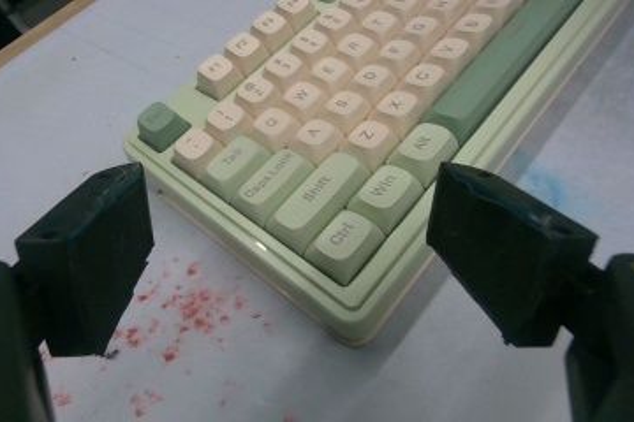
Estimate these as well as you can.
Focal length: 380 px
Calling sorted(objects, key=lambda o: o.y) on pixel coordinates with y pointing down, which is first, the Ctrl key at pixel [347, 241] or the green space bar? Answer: the green space bar
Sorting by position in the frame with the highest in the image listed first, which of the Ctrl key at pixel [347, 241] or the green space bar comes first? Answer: the green space bar
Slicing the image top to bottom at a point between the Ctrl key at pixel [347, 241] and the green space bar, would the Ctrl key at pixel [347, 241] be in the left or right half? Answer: left
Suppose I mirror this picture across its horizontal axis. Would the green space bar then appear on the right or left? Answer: right
